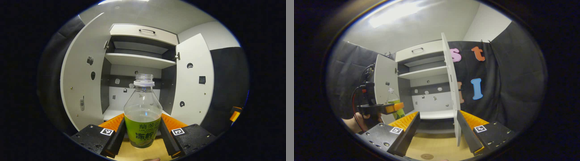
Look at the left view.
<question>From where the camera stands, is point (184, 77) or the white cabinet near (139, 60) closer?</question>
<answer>point (184, 77)</answer>
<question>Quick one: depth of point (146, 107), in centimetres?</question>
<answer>9.3 centimetres</answer>
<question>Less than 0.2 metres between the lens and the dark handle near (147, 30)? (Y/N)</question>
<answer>N</answer>
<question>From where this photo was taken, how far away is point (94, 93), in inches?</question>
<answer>10.4 inches</answer>
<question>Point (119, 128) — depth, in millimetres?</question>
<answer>79 millimetres</answer>
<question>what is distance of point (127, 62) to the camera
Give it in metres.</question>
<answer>0.549 metres</answer>
